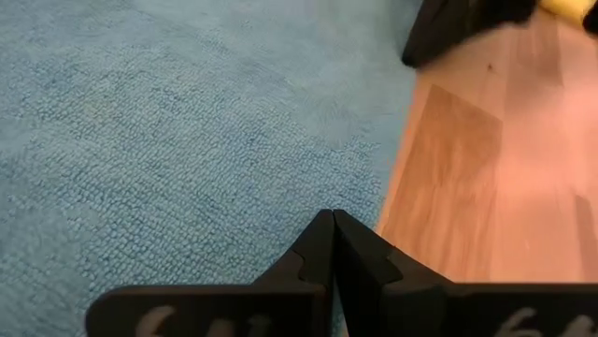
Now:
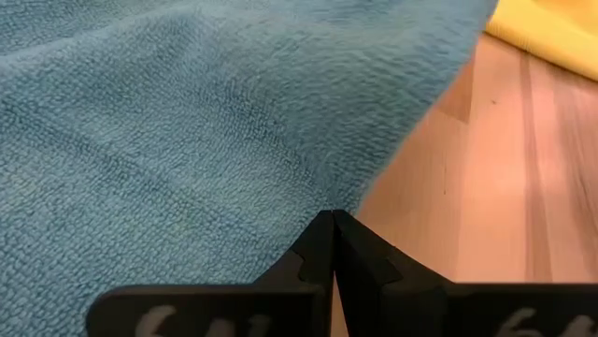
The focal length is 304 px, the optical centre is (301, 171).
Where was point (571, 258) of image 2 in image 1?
out of view
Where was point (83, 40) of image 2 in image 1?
out of view
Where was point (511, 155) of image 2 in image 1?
out of view
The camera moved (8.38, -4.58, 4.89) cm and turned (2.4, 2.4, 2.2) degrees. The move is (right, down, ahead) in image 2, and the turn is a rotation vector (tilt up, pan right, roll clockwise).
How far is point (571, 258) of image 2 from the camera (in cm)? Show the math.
Match in image 1: out of view, so can't triangulate
Estimated depth ≈ 13.2 cm
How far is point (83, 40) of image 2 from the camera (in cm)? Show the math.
Match in image 1: out of view, so can't triangulate
Estimated depth ≈ 11.9 cm
